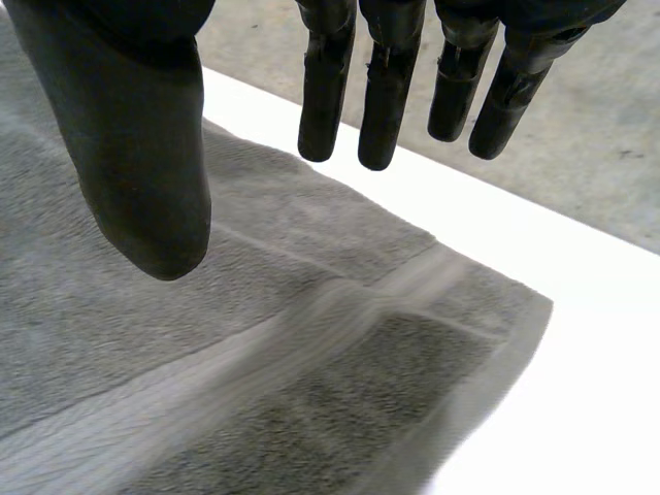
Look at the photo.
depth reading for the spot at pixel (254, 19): 0.72 m.
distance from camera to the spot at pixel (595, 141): 0.55 m.
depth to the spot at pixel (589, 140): 0.55 m.
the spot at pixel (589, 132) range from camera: 0.55 m.
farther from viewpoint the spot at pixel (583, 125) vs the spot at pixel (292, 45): The spot at pixel (292, 45).
